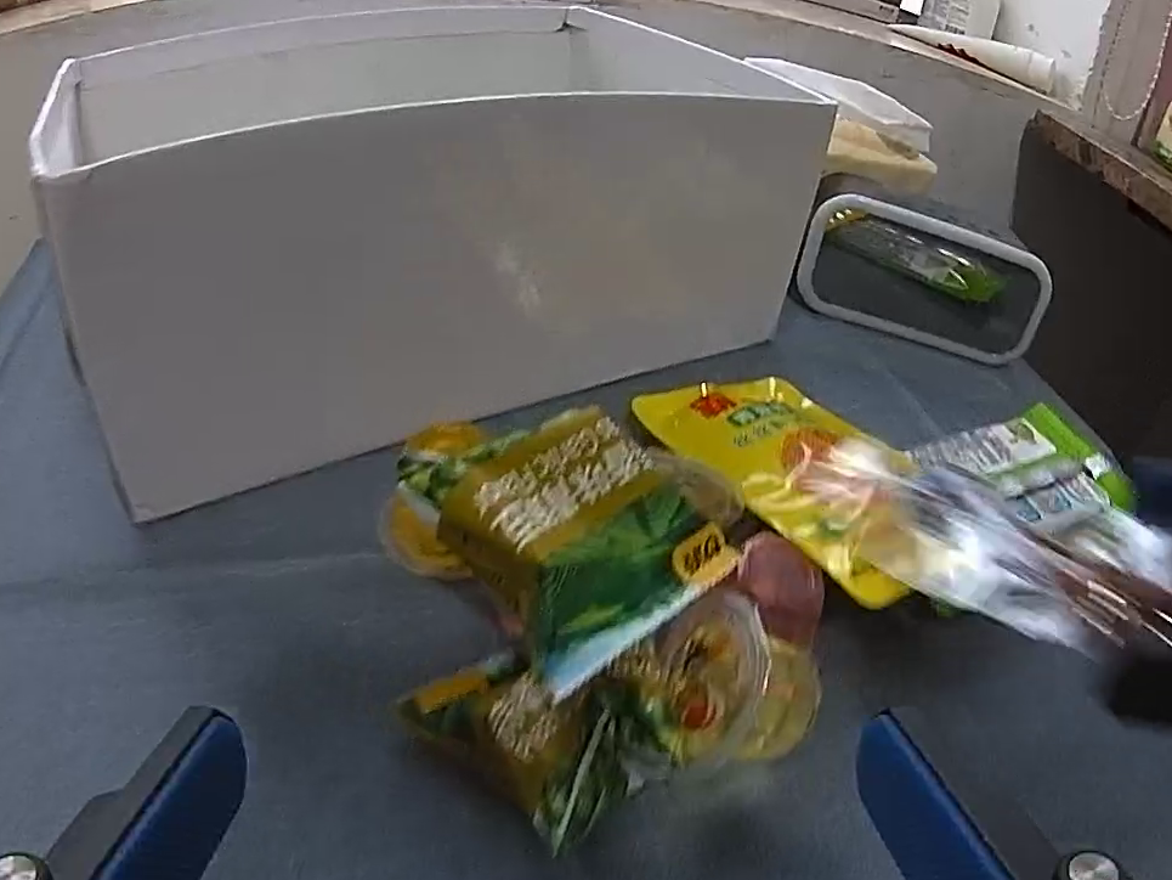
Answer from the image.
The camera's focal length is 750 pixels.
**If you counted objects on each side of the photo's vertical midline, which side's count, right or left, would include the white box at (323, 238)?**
Left

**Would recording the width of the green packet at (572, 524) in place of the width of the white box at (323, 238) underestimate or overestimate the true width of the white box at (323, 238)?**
Underestimate

